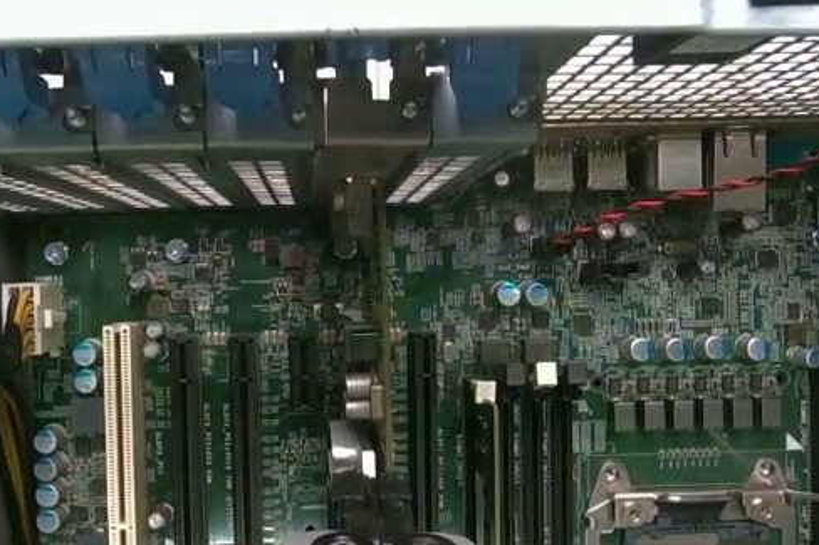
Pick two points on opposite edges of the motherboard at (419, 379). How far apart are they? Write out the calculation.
Actual size ≈ 27.3 cm
Edges: (39, 358), (810, 401)
Size in pixels = √((810 - 39)² + (401 - 358)²) = 772 px
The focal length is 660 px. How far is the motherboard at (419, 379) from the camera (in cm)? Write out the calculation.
Distance = focal length · actual size / size in pixels = 660 · 27.3 / 772 = 23.3 cm
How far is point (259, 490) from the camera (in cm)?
22.9
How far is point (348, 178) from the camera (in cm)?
16.2
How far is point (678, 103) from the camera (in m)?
0.178
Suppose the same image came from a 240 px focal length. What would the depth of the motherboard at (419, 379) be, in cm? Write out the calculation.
Distance = focal length · actual size / size in pixels = 240 · 27.3 / 772 = 8.5 cm
